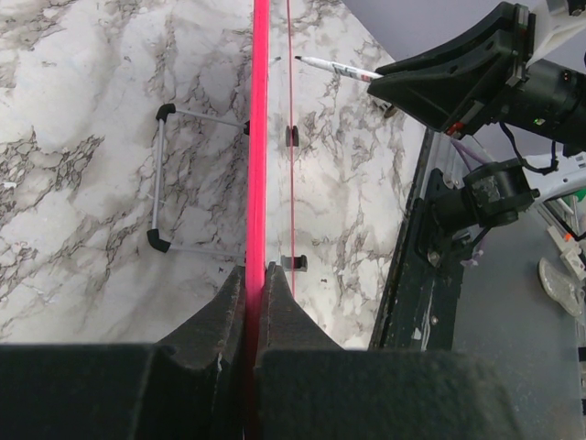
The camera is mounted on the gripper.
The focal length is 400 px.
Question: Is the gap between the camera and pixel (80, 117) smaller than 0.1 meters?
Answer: No.

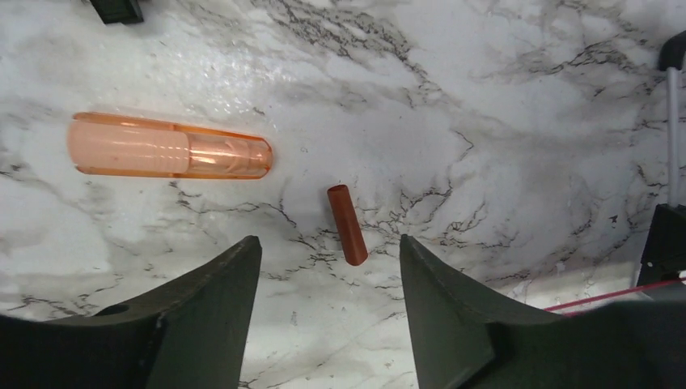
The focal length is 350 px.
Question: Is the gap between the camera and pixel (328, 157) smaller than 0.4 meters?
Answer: Yes.

